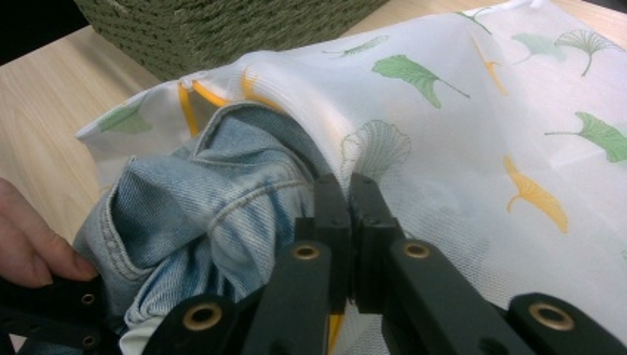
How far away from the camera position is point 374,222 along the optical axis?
7.8 centimetres

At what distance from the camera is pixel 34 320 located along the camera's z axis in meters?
0.144

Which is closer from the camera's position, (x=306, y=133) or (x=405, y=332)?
(x=405, y=332)

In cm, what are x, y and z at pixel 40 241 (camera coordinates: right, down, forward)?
(-13.1, 3.1, 15.3)

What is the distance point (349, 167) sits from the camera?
0.114m

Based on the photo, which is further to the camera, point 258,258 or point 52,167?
point 52,167

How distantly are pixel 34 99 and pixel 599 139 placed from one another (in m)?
0.514

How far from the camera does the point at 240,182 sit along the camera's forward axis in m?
0.111

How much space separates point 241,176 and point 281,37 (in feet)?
0.732

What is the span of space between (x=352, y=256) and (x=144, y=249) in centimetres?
10.2

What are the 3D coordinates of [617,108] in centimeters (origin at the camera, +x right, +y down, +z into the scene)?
(24.1, -5.4, 25.3)

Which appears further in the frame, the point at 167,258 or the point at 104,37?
the point at 104,37

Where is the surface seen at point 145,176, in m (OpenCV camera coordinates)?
(-0.060, 0.000, 0.115)

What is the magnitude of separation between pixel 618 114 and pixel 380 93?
0.728ft

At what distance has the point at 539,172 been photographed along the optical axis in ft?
0.730

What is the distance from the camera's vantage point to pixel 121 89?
0.332m

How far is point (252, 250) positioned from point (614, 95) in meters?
0.323

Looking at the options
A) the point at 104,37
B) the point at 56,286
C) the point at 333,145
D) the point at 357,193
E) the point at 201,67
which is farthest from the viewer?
the point at 104,37

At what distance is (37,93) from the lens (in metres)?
0.336

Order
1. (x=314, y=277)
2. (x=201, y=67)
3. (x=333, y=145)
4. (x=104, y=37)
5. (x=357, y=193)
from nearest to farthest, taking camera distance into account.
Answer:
1. (x=314, y=277)
2. (x=357, y=193)
3. (x=333, y=145)
4. (x=201, y=67)
5. (x=104, y=37)

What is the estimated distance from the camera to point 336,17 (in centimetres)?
33.5

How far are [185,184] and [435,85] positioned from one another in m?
0.149

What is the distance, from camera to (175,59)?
26.5cm
